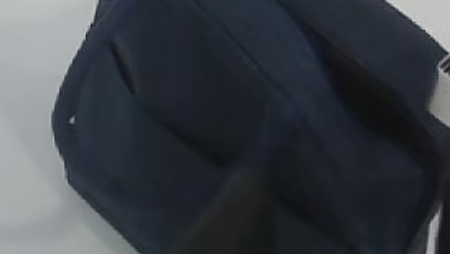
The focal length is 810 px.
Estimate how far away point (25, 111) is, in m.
0.564
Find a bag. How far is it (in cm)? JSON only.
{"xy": [233, 32], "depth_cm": 39.6}
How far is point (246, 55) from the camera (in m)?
0.390
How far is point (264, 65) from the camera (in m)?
0.388
